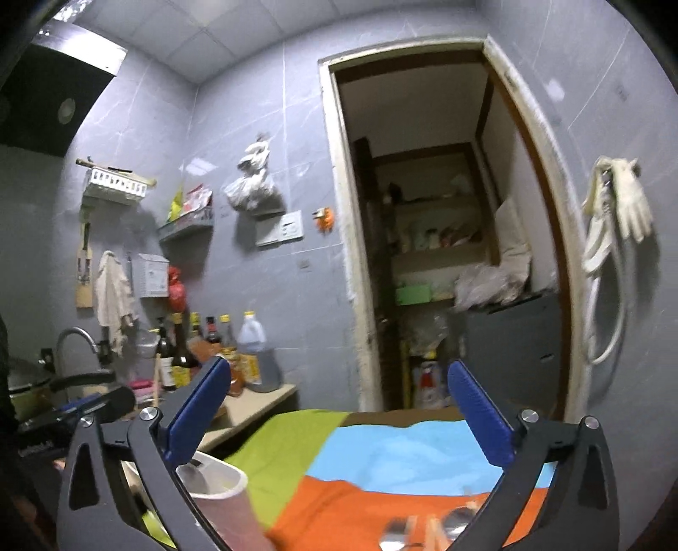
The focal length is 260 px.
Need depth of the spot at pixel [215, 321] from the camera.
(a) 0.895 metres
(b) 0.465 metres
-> (a) 0.895 metres
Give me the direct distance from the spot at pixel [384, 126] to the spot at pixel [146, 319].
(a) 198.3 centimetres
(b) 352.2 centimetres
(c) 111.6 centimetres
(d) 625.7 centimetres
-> (a) 198.3 centimetres
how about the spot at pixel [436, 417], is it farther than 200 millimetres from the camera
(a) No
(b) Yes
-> (b) Yes
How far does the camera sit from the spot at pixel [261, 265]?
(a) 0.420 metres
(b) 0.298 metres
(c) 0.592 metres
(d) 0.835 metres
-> (d) 0.835 metres
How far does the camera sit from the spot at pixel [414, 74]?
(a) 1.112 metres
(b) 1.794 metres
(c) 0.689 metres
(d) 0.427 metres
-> (a) 1.112 metres
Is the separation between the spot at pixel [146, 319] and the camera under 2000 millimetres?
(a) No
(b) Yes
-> (b) Yes
